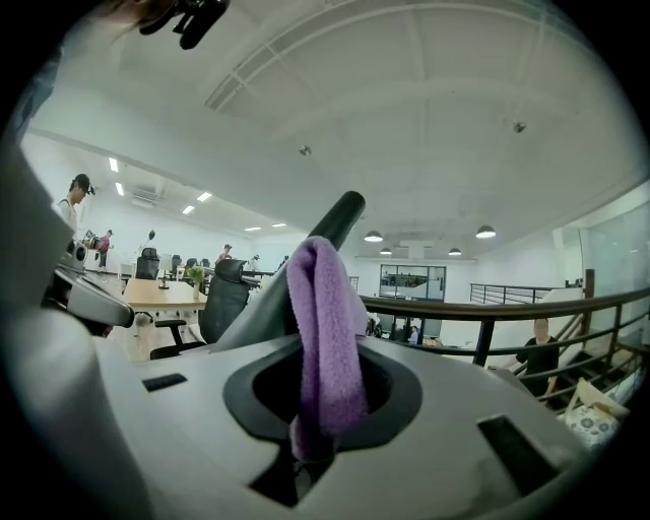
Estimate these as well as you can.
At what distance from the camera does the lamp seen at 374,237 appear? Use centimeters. 395.3
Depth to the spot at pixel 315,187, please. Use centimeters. 363.1
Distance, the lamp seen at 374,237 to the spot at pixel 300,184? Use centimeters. 229.2
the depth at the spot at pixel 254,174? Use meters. 2.384
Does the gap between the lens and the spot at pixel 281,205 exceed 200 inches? Nope
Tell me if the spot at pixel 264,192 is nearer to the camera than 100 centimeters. Nope
